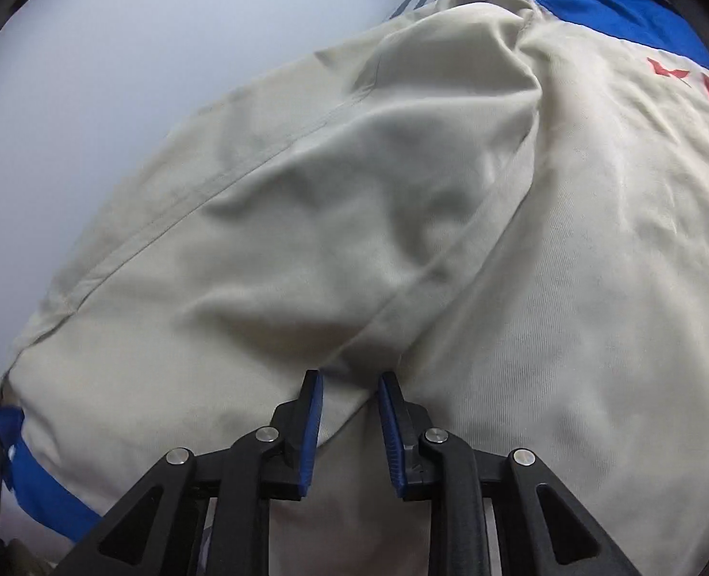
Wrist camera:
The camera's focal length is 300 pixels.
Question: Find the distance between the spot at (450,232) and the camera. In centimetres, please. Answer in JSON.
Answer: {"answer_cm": 11.6}

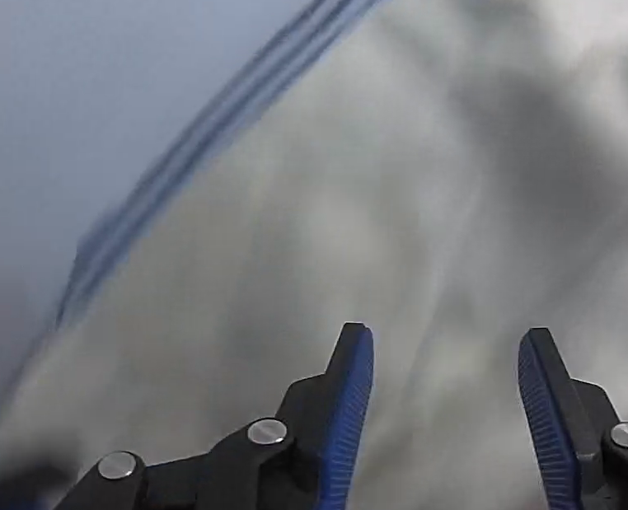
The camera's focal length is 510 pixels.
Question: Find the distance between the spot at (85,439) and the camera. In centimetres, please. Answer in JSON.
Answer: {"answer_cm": 27.1}

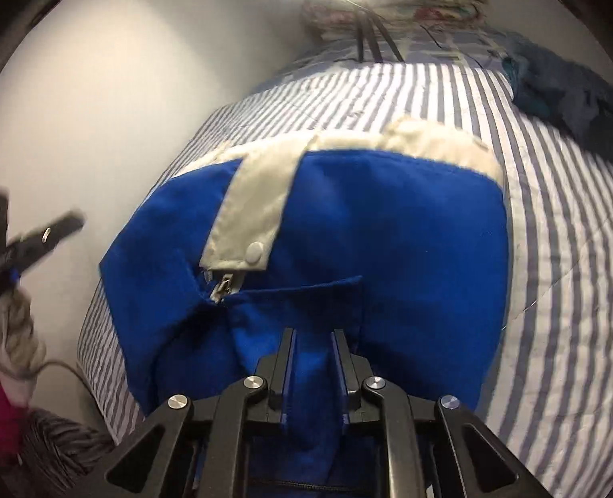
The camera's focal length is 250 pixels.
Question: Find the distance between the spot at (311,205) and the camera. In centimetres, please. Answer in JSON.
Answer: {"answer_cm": 14.0}

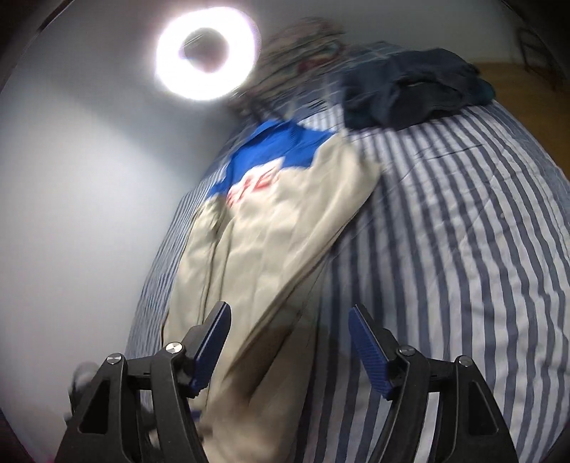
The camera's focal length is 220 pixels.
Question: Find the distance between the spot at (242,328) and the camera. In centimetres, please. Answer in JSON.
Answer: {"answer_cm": 30.1}

